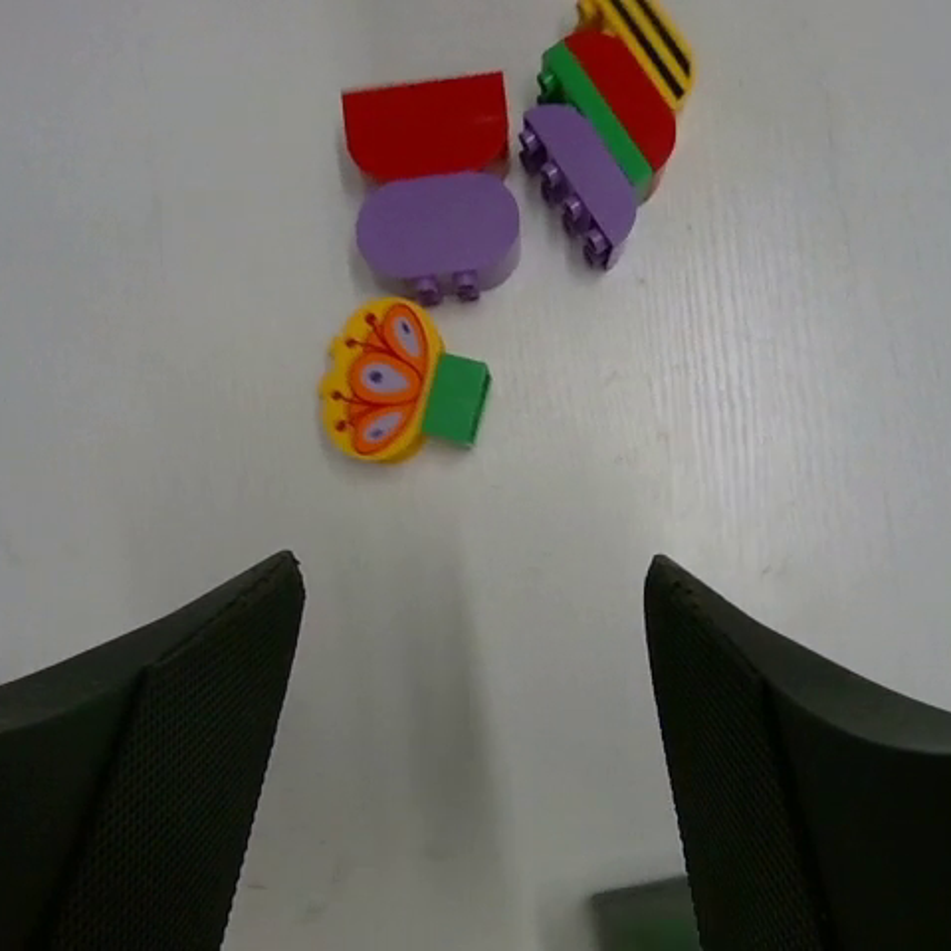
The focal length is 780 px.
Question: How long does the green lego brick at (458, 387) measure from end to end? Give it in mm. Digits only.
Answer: 31

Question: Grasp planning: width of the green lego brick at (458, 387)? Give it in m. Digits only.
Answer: 0.020

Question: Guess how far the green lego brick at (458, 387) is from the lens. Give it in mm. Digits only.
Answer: 295

